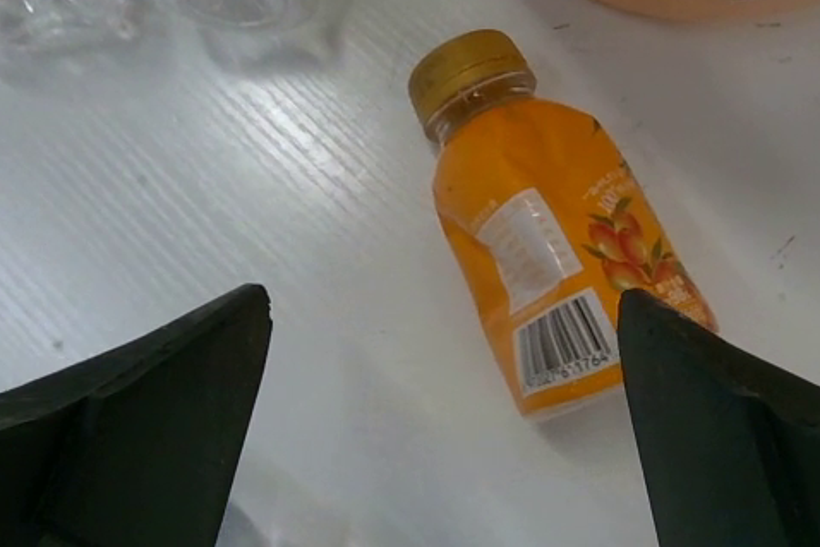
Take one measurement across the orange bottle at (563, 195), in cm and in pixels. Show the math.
Physical size ≈ 5.8 cm
Opposite edges: (456, 256), (624, 161)
Size in the image = √((624 − 456)² + (256 − 161)²) = 193 px
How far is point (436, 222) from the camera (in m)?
0.239
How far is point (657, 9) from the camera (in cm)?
23.5
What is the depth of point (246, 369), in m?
0.135
